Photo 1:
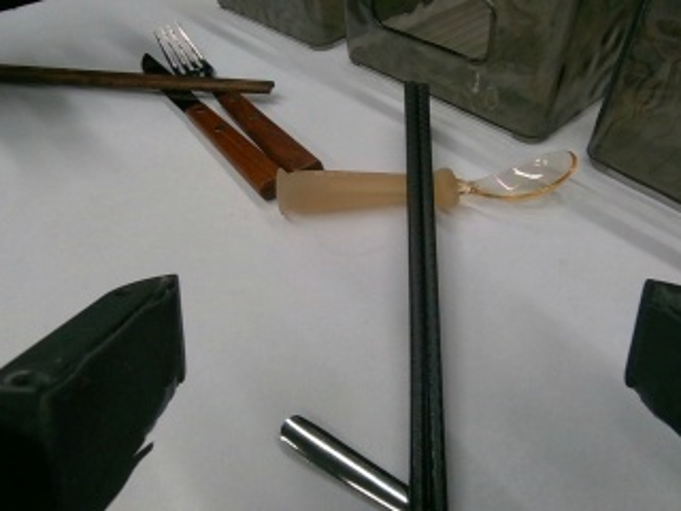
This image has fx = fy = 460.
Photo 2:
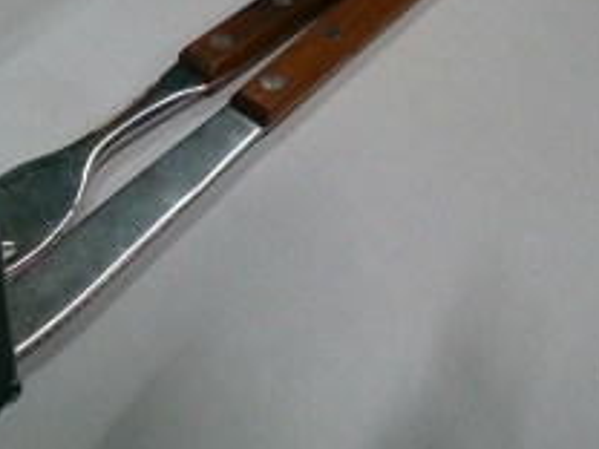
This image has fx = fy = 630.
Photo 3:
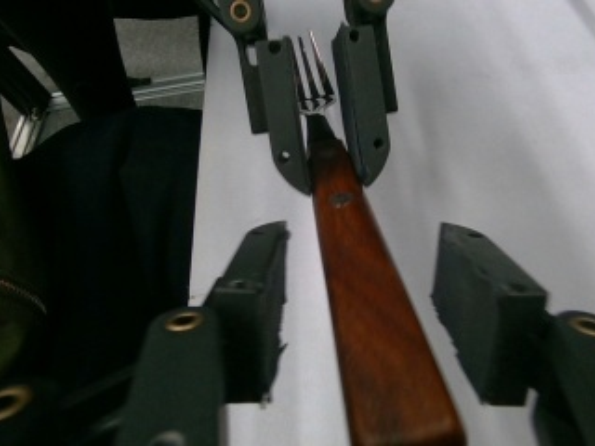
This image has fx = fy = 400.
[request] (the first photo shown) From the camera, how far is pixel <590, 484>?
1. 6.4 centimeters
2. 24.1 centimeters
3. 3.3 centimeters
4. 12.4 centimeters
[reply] 4.
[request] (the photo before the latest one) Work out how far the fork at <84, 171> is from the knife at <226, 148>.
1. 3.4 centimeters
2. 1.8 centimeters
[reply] 1.
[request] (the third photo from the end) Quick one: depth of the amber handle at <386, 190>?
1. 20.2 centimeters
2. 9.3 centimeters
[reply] 1.
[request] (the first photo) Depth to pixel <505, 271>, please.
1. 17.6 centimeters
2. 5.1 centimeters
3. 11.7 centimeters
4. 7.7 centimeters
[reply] 1.
